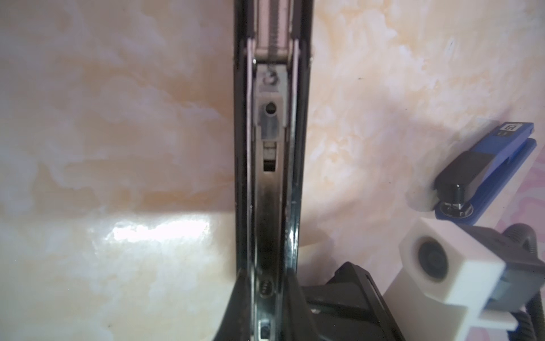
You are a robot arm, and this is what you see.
Can you estimate how far point (x=69, y=232) is from point (x=435, y=260), in cm? Answer in JSON.
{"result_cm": 18.0}
distance from camera to point (x=427, y=207), in cm? Answer in JSON.
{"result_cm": 23.7}
Which is at a greater distance from the camera, point (x=222, y=253) or point (x=428, y=181)? Answer in JSON.
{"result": "point (x=428, y=181)"}
Now find how far point (x=132, y=153) is from point (x=459, y=300). Answer in cm. Answer in JSON.
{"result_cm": 16.6}
How far from the camera would you say point (x=435, y=260) is, in cm? Answer in JSON.
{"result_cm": 10.2}
Determine whether point (x=132, y=153) is positioned at a distance of less than 20 cm from the camera. Answer in JSON.
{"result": true}
Tell me how far into the scene point (x=69, y=232) sits, measured from the camera. Answer in cm. Answer in JSON.
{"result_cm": 8.4}
how far between point (x=427, y=207) and point (x=222, y=253)
Answer in cm. Answer in JSON.
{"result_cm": 25.6}
